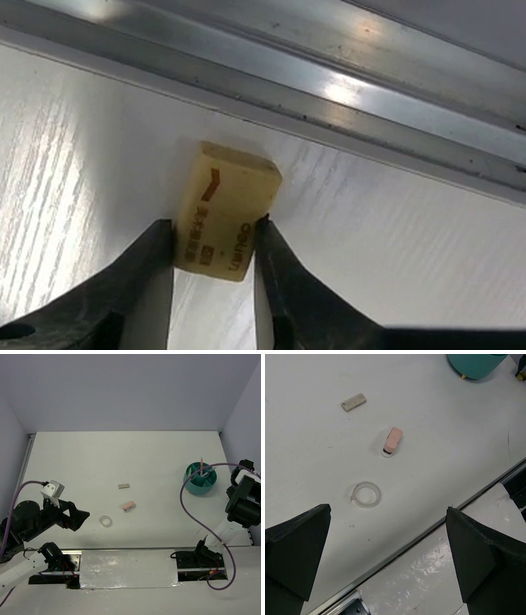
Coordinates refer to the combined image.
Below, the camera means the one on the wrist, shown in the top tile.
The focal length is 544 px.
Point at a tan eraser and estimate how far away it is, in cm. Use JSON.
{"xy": [225, 207], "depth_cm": 13.7}
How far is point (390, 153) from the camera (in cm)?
15.5
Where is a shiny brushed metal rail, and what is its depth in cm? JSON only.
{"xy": [236, 3], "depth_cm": 17.2}
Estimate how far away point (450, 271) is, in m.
0.171
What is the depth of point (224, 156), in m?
0.137
